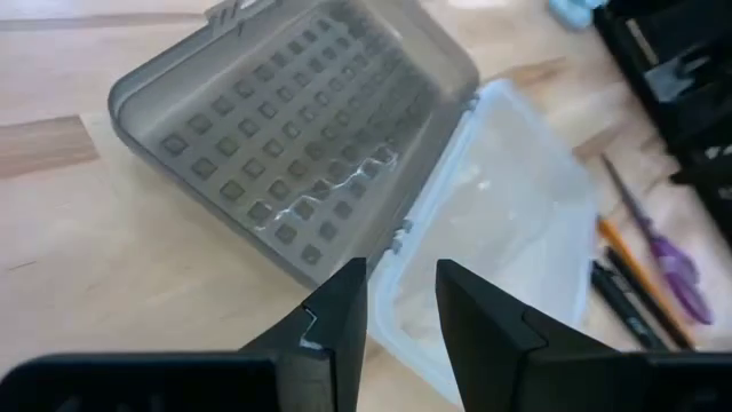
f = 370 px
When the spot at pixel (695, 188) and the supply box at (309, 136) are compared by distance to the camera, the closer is the supply box at (309, 136).
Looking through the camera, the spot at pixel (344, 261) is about 21.5 cm away.
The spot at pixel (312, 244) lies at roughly 20.7 cm from the camera.
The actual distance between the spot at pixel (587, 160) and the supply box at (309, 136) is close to 33.6 cm.
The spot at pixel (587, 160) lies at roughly 41.3 cm from the camera.
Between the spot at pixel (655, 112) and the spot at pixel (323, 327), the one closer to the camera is the spot at pixel (323, 327).
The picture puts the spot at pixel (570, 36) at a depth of 53.0 cm.
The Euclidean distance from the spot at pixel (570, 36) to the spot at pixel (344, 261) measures 52.1 cm.
